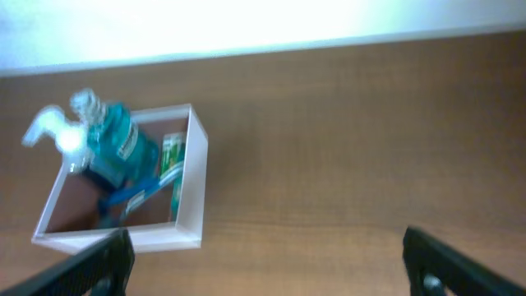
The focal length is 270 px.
Query: In the left-right direction, how far is the bottle @ <117, 141> from the fingers, in meters? Answer in a sentence.
Result: It comes to 0.21 metres to the left.
